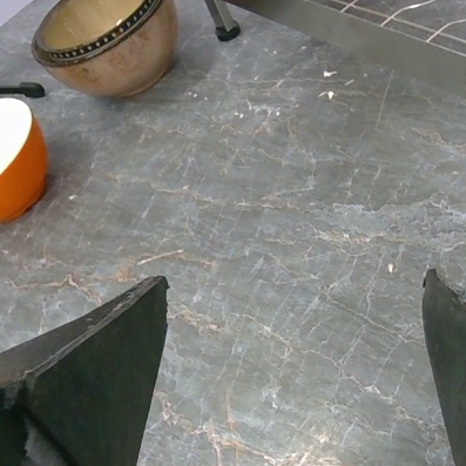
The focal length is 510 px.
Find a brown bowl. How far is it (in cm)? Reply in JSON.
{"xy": [116, 46], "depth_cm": 39.3}
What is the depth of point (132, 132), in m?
0.43
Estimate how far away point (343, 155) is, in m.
0.34
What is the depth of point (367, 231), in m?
0.30
